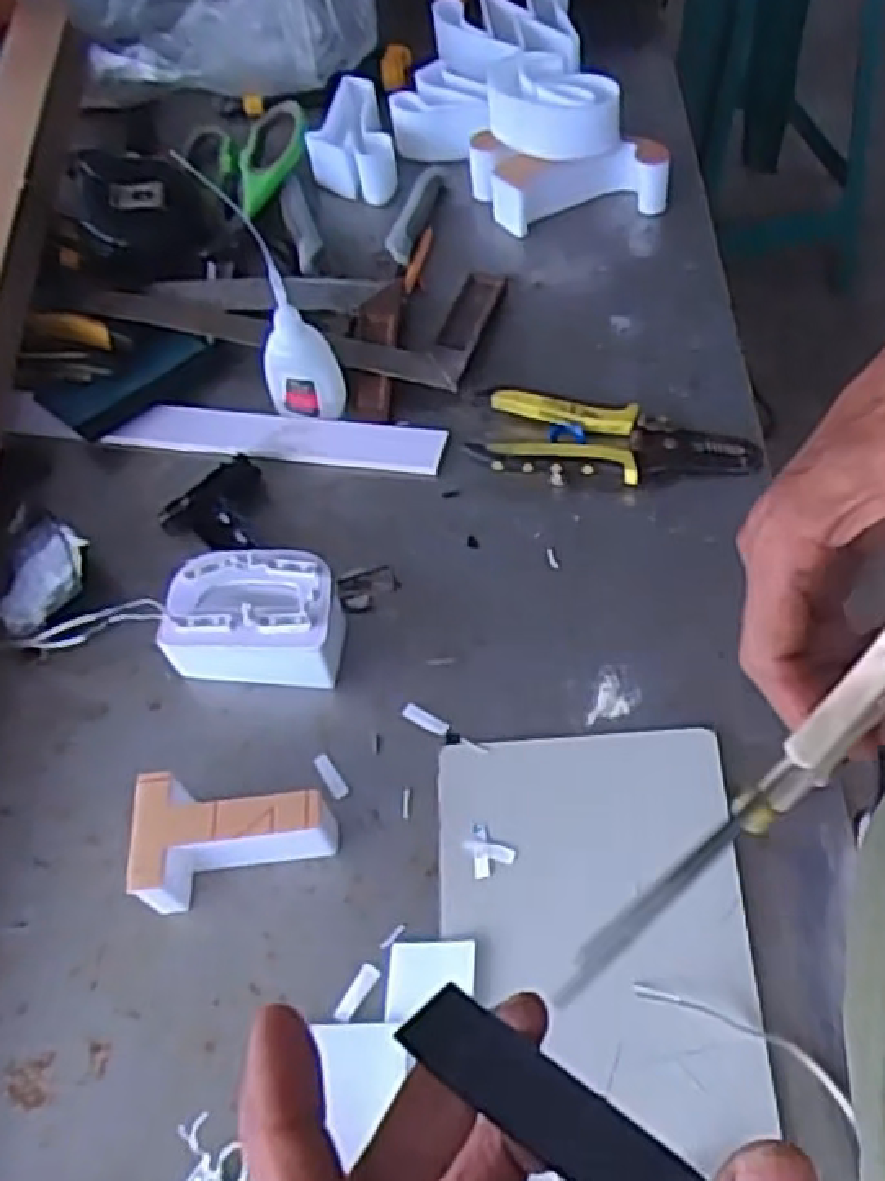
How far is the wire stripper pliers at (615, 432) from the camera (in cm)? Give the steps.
Edges: (486, 430), (760, 467)
True size parallel to the image plane ≈ 16.6 cm
Size in the image = √((760 − 486)² + (467 − 430)²) = 276 px
Focal length ≈ 1050 px
Depth = focal length × true size ÷ size in the image = 1050 × 16.6 ÷ 276 = 63.2 cm
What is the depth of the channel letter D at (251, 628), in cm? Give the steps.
Edges: (159, 623), (346, 622)
True size parallel to the image plane ≈ 9.7 cm
Size in the image = √((346 − 159)² + (623 − 622)²) = 187 px
Depth = focal length × true size ÷ size in the image = 1050 × 9.7 ÷ 187 = 54.5 cm
